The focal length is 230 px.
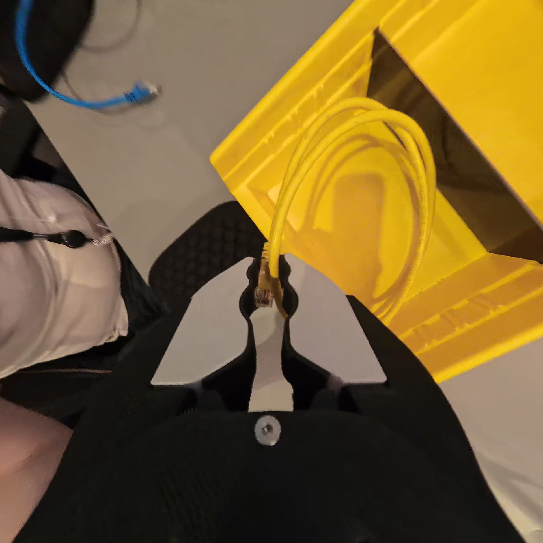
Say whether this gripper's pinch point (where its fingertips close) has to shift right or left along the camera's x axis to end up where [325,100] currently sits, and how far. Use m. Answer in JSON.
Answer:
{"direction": "right", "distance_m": 0.044}

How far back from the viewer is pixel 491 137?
0.200m

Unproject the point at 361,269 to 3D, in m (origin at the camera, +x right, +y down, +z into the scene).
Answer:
(0.096, -0.003, 0.243)

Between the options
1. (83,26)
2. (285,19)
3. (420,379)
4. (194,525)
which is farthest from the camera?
(83,26)

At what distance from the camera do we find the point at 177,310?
3.51 inches

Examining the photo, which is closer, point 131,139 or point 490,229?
point 490,229

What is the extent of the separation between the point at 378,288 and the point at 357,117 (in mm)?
170

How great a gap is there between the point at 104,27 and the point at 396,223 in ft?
1.399

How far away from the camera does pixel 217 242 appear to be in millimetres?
265

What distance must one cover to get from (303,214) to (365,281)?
0.098m

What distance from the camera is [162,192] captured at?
0.297 m

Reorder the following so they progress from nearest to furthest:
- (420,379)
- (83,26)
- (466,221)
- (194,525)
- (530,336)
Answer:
1. (194,525)
2. (420,379)
3. (530,336)
4. (466,221)
5. (83,26)

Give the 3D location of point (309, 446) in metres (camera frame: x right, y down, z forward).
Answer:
(0.008, 0.037, 0.048)

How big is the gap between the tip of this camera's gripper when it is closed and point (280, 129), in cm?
10.9

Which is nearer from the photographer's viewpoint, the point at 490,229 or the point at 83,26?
the point at 490,229

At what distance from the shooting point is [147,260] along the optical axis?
0.317 m

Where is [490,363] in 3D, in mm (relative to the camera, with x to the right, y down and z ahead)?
(219, 92, 228)

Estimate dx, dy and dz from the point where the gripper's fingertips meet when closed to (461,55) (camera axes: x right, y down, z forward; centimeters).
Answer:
(16.6, -18.1, 5.2)

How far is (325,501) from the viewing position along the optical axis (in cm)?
4.1

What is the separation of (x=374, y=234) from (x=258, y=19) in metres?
0.256

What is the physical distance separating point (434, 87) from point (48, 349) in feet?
2.141

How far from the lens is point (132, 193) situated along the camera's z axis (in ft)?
1.012

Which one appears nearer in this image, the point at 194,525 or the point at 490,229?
the point at 194,525

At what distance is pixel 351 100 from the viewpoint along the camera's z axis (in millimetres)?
132

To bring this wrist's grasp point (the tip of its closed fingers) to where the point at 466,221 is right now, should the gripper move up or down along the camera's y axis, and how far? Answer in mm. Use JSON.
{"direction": "up", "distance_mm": 39}

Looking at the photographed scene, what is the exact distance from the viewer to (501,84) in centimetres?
19.3

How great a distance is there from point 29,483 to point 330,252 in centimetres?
38.4
